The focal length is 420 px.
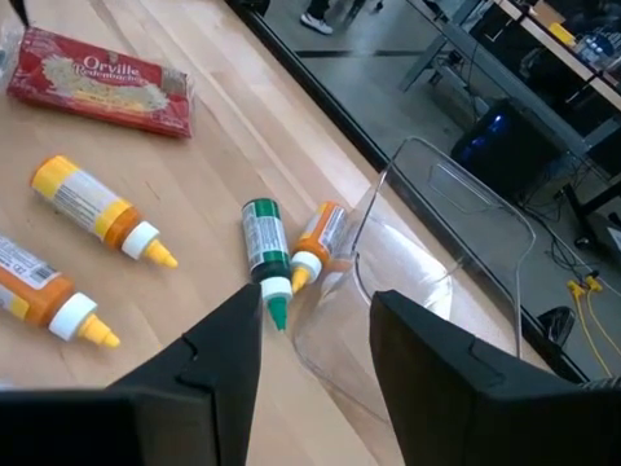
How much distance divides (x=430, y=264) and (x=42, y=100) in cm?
43.5

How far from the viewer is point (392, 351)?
0.288 feet

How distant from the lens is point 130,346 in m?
0.275

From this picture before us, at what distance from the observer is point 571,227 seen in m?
3.124

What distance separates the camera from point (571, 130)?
103.06 inches

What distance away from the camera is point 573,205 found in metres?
3.180

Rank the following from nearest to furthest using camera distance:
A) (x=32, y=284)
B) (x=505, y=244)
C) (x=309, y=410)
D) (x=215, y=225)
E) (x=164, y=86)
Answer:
(x=32, y=284) < (x=309, y=410) < (x=215, y=225) < (x=164, y=86) < (x=505, y=244)

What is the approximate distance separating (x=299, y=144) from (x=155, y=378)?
48.3 cm

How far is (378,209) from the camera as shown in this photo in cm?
52.5

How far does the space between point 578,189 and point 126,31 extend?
3.636m

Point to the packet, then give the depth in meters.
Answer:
(98, 80), 0.389 meters

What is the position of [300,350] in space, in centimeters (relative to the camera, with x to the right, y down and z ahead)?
(-0.9, 9.6, 34.4)

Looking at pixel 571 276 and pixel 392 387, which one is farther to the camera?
pixel 571 276

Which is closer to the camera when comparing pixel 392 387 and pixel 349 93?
pixel 392 387

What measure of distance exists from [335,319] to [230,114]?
0.268 m

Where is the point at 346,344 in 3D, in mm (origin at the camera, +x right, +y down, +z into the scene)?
(30, 98, 372)

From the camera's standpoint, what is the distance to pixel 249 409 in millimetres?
86

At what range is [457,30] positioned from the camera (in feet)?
9.677
